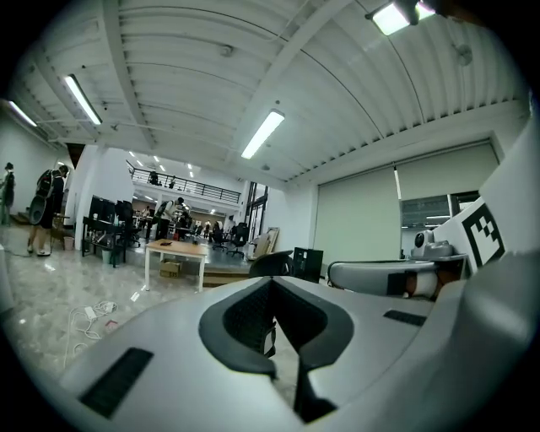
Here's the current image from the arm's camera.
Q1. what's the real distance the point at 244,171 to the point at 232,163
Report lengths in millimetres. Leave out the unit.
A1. 395

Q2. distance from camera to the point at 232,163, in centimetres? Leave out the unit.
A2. 322.3

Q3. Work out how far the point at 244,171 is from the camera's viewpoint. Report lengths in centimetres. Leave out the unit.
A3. 340.0

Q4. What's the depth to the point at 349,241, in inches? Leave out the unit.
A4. 91.1

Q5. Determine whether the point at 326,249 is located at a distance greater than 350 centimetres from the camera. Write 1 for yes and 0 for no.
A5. 0

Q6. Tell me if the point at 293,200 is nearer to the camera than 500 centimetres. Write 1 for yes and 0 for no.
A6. 1

